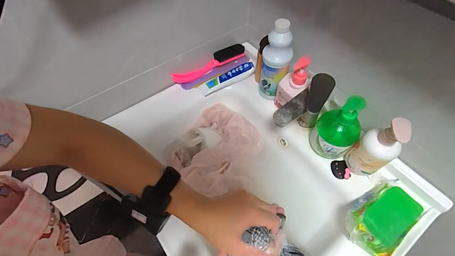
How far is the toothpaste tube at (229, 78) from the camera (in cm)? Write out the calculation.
Opposite edges: (201, 92), (254, 66)
Physical size across the line of sight ≈ 15.9 cm
Apparent size = √((254 − 201)² + (92 − 66)²) = 59 px
Focal length ≈ 230 px
Distance = focal length × physical size / apparent size = 230 × 15.9 / 59 = 62.0 cm
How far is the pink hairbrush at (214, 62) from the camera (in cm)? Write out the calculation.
Opposite edges: (173, 81), (244, 46)
Physical size across the line of sight ≈ 22.2 cm
Apparent size = √((244 − 173)² + (81 − 46)²) = 79 px
Distance = focal length × physical size / apparent size = 230 × 22.2 / 79 = 64.6 cm
